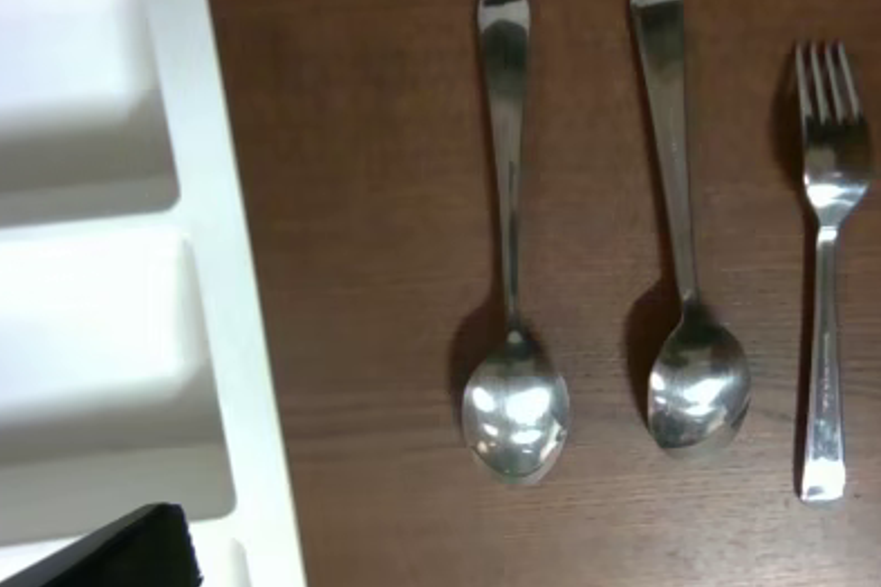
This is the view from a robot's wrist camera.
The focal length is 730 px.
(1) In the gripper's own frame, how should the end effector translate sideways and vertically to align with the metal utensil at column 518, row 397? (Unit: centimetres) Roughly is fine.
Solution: Left 1cm / down 9cm.
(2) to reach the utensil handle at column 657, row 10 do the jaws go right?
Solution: Yes.
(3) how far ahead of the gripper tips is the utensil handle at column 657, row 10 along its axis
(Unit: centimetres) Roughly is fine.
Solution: About 22cm.
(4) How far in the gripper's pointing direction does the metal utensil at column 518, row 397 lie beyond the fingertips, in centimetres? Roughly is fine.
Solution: About 17cm.
